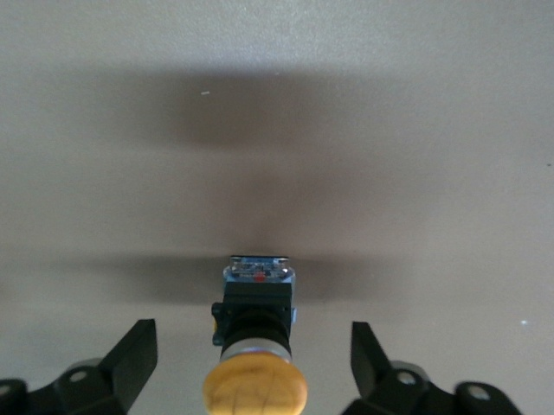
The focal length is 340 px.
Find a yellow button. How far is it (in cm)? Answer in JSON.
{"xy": [254, 391], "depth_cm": 11.5}
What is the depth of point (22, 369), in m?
0.209
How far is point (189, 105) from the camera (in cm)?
15.5
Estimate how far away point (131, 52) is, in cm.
14.5
